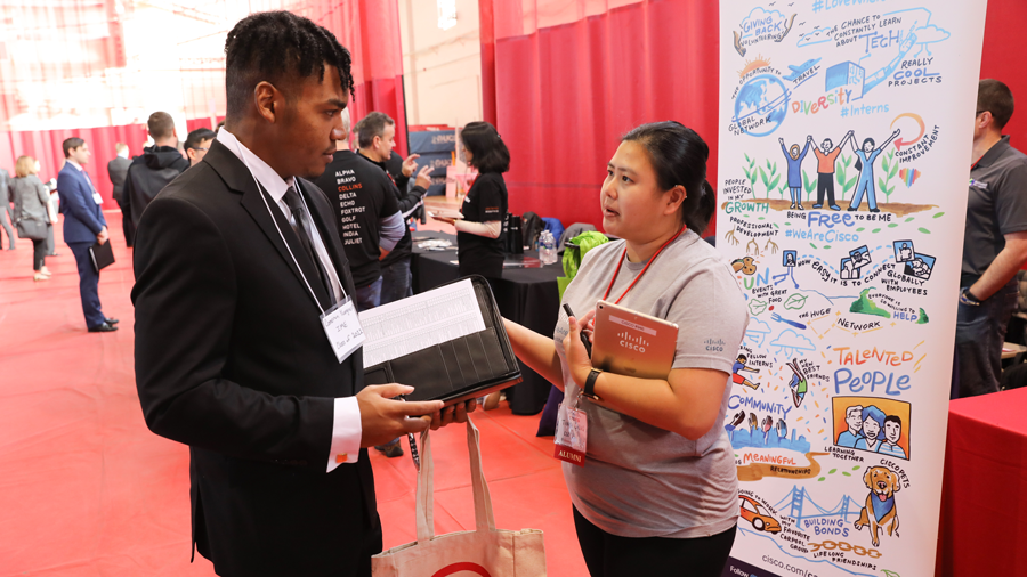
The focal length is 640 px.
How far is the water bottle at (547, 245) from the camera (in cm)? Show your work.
Edges: (545, 229), (549, 264)
Physical span ≈ 23.9 cm
Span in the image = √((549 - 545)² + (264 - 229)²) = 35 px
Distance = focal length × physical span / span in the image = 640 × 23.9 / 35 = 437.0 cm
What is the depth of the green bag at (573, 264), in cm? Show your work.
Edges: (609, 239), (559, 301)
Physical span ≈ 41.3 cm
Span in the image = √((609 - 559)² + (301 - 239)²) = 80 px
Distance = focal length × physical span / span in the image = 640 × 41.3 / 80 = 330.4 cm
